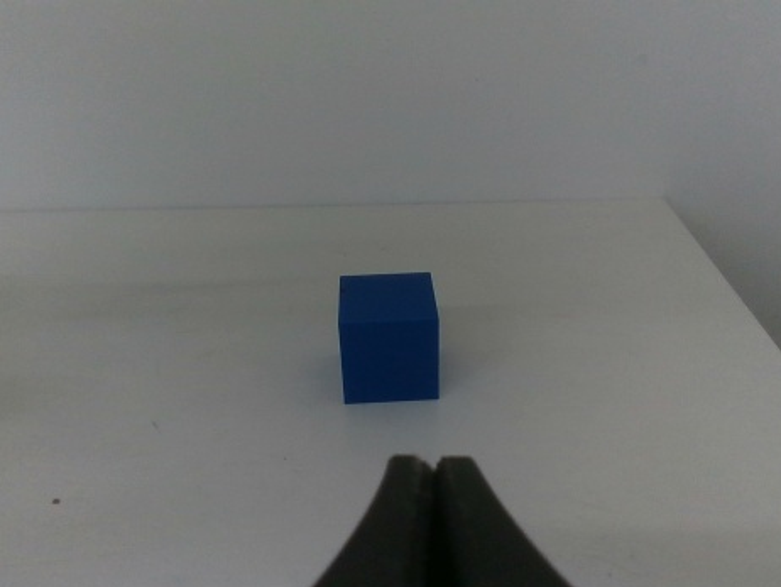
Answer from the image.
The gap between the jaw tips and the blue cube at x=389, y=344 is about 0.27 m.
